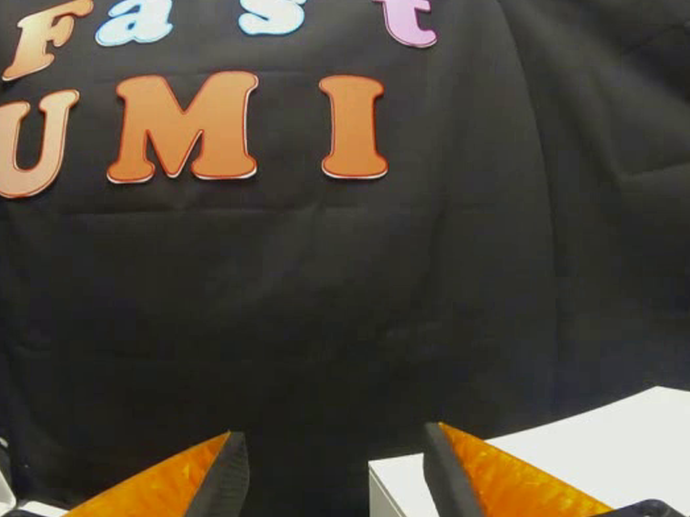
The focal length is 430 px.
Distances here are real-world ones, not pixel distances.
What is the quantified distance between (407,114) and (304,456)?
1.163 metres

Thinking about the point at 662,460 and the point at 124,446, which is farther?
the point at 124,446

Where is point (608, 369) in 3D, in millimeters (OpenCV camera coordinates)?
(776, 372, 1062)

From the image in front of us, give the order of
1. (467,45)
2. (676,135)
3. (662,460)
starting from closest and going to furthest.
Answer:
(662,460) → (676,135) → (467,45)

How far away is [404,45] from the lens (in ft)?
3.878

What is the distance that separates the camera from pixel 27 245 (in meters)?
1.047

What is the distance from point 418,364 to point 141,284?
79.9cm

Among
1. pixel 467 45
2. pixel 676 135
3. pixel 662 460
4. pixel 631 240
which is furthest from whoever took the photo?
pixel 467 45

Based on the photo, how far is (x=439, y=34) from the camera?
1.208 m

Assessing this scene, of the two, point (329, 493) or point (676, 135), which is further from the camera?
point (329, 493)

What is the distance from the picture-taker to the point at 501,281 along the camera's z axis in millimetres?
1180

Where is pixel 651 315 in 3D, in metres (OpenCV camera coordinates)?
(0.826, 0.174, 0.947)

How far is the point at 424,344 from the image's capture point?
3.782 feet

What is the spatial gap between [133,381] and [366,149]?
0.994 m

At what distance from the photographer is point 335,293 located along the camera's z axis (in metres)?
1.123

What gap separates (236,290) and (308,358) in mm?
278

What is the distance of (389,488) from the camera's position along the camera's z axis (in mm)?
431

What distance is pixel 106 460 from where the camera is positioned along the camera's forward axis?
3.602 feet

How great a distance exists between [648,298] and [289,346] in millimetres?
988

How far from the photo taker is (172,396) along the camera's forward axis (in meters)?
1.092

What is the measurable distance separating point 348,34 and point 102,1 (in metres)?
0.898

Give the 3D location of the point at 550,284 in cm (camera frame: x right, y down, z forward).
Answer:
(62.1, 8.8, 120.1)
